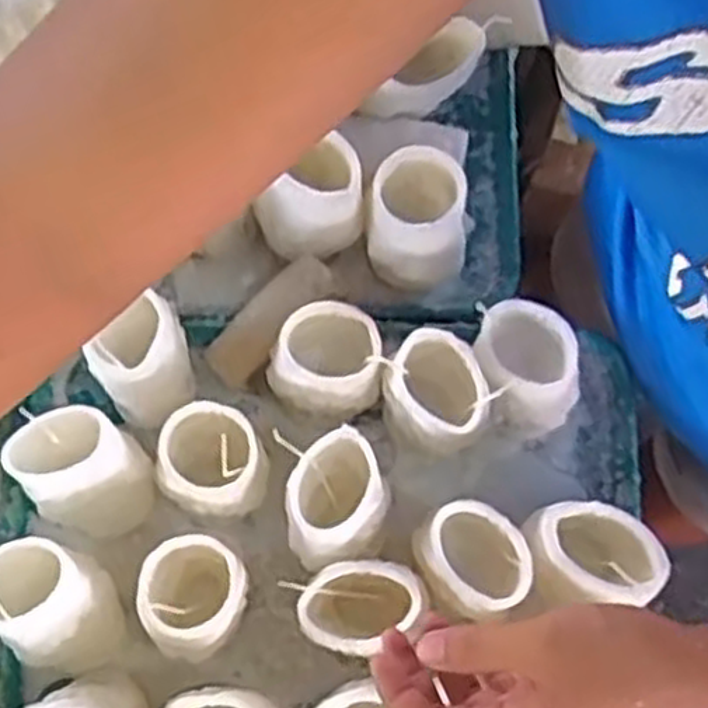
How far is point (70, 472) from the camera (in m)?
0.624
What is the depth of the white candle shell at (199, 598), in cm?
63.6
